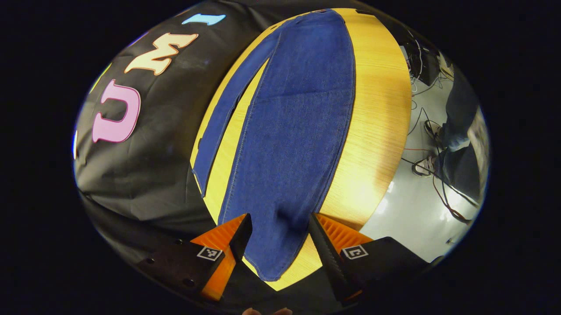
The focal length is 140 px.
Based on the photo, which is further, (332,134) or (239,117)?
(239,117)

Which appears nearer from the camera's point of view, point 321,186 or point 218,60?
point 321,186

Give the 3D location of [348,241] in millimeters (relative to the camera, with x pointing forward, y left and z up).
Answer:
(73, -46, -64)

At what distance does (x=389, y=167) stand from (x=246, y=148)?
217 millimetres

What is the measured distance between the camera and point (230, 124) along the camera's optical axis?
0.337 metres

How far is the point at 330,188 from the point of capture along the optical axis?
0.128m

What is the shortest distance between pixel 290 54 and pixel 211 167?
39.0 centimetres

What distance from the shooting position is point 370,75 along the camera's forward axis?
0.105 meters

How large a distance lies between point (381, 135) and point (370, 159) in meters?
0.027

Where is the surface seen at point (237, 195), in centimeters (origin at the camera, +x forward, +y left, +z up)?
(24.2, 7.9, -7.4)

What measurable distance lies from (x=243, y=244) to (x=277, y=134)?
159 millimetres

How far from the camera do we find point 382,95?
9.7 cm

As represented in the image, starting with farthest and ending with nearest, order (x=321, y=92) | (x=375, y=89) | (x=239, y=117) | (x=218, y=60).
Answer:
1. (x=218, y=60)
2. (x=239, y=117)
3. (x=321, y=92)
4. (x=375, y=89)

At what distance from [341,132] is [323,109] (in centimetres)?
4.2

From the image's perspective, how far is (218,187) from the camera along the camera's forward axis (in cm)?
32.4

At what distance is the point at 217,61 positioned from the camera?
1.565 feet

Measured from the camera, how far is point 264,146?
208 mm

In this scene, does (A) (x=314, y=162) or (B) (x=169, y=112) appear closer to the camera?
(A) (x=314, y=162)

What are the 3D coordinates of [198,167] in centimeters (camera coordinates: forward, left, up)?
(46.9, 31.1, -3.3)

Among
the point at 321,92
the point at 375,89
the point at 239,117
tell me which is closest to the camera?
the point at 375,89

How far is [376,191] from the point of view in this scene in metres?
0.096

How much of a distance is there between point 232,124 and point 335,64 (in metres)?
0.273

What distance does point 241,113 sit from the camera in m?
0.306
